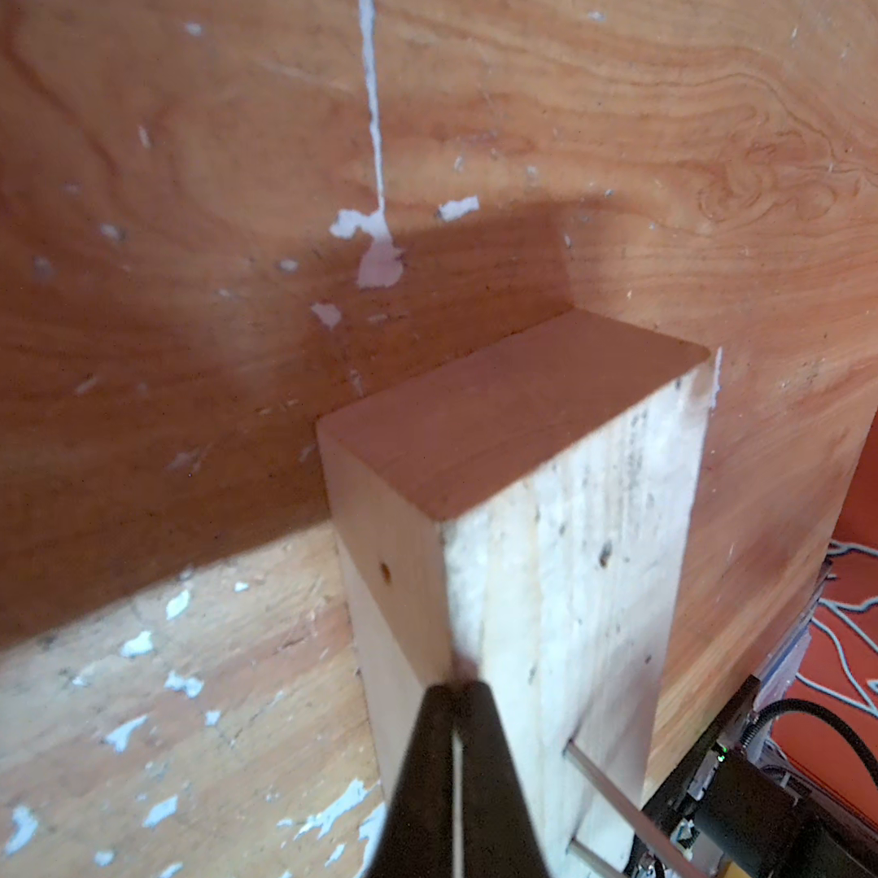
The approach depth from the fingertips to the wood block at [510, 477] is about 9 mm.
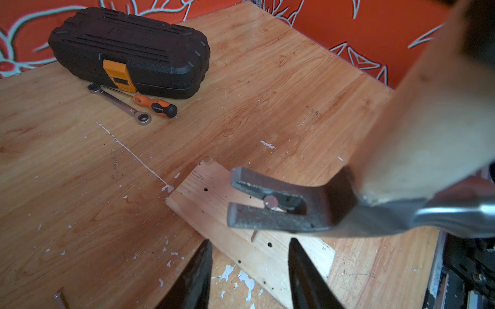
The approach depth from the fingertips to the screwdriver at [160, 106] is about 237 mm.
